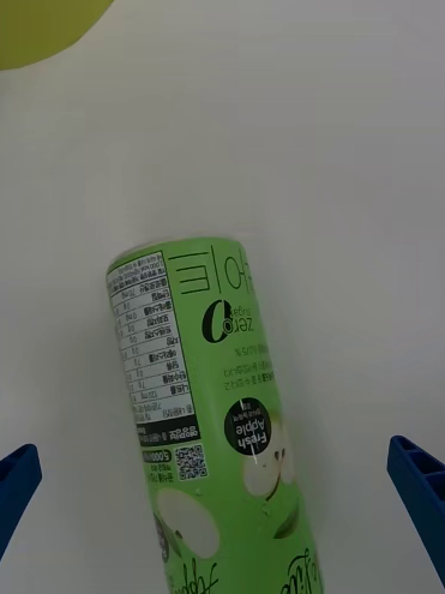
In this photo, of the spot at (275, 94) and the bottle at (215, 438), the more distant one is the spot at (275, 94).
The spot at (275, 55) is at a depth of 257 mm.
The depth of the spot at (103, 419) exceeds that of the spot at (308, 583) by 68 mm.
